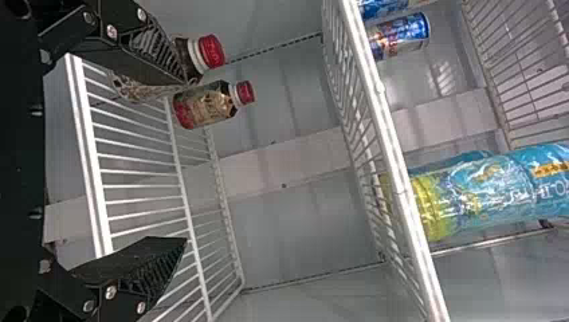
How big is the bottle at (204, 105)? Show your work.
Actual size: about 13.1 cm
Opposite edges: (176, 114), (253, 91)
Size in pixels = sqrt((253 - 176)^2 + (114 - 91)^2) = 80 px
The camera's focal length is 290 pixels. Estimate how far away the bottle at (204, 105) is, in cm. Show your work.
Distance from the camera = focal length * actual size / size in pixels = 290 * 13.1 / 80 = 47.5 cm
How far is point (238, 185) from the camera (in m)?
0.608
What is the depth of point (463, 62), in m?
0.576
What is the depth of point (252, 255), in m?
0.616
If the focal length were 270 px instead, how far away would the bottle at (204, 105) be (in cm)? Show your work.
Distance from the camera = focal length * actual size / size in pixels = 270 * 13.1 / 80 = 44.2 cm
